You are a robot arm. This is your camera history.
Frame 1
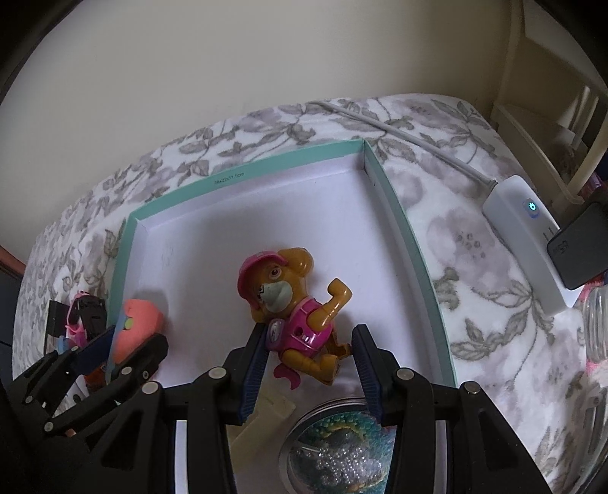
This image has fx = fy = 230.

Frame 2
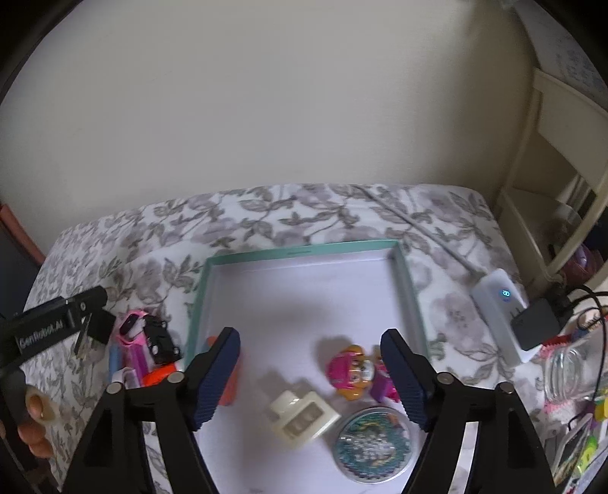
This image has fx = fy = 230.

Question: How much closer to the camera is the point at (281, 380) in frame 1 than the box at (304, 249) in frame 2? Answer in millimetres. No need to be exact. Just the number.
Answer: 131

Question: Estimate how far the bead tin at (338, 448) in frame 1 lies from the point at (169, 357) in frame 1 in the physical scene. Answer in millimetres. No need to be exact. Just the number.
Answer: 132

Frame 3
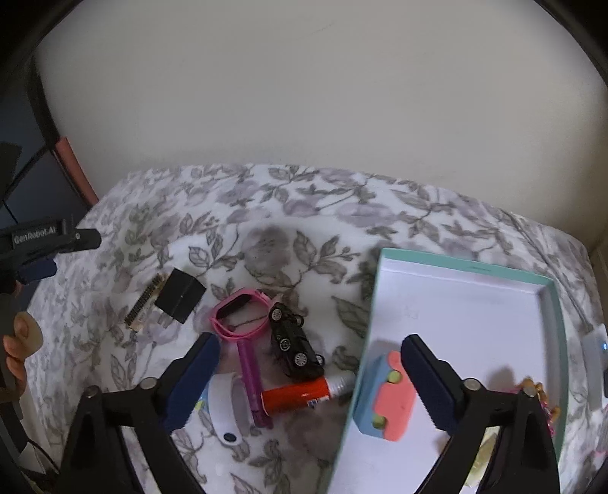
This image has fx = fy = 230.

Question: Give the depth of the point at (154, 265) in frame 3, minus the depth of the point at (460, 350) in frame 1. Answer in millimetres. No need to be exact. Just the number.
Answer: 169

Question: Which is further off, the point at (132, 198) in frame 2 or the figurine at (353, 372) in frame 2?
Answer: point at (132, 198) in frame 2

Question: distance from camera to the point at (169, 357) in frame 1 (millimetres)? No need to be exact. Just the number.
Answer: 143

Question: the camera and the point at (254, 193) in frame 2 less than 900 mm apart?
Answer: Yes

